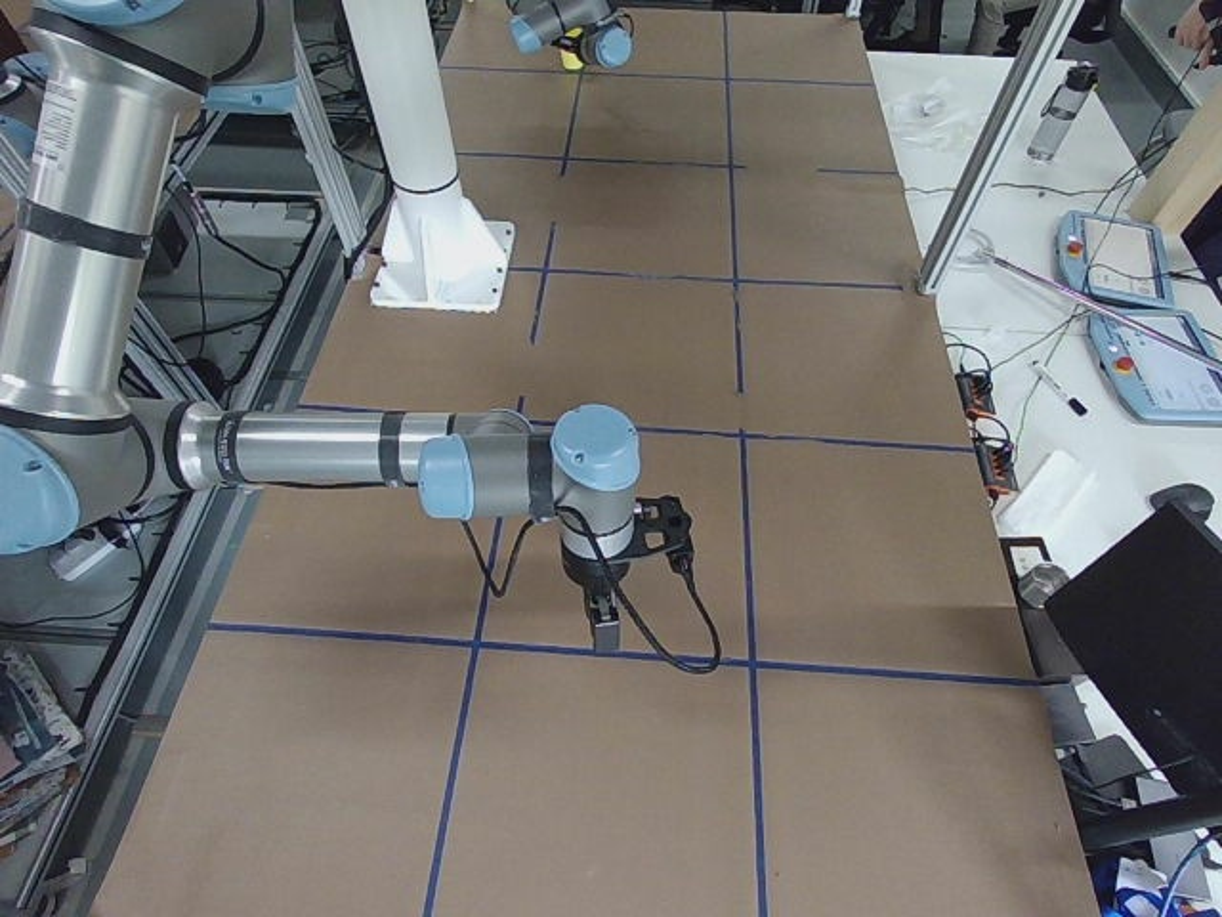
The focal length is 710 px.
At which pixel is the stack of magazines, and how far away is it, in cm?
(42, 744), 152.7 cm
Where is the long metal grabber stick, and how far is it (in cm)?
(980, 247), 168.9 cm
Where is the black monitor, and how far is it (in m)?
(1142, 618), 0.826 m
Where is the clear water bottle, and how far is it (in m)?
(1066, 100), 1.808 m
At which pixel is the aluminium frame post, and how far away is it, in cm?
(1039, 62), 104.5 cm
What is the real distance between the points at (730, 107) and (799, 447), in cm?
109.7
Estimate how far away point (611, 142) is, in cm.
176.8
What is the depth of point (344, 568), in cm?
109.1
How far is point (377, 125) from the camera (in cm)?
118.7
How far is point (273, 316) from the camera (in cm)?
243.3
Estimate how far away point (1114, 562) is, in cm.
85.7
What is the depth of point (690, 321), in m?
1.40
